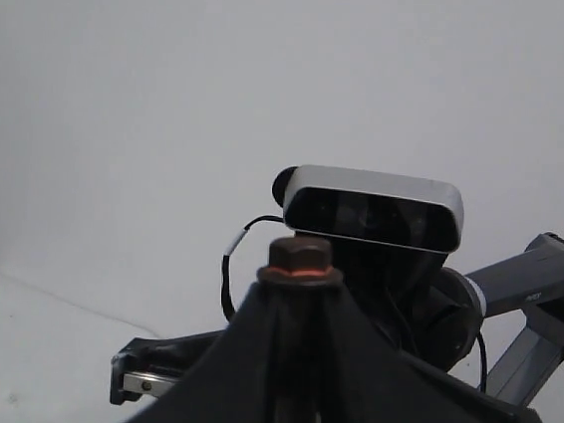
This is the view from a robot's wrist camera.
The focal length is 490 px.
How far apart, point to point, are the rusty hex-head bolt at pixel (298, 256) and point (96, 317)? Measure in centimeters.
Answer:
76.0 centimetres.
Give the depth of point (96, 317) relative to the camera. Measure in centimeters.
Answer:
78.7 centimetres.
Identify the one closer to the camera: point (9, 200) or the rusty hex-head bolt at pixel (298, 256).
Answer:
The rusty hex-head bolt at pixel (298, 256).
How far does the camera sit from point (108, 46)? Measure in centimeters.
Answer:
57.0 centimetres.
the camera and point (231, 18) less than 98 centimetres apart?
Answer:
Yes.
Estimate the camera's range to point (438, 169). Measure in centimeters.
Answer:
53.7 centimetres.
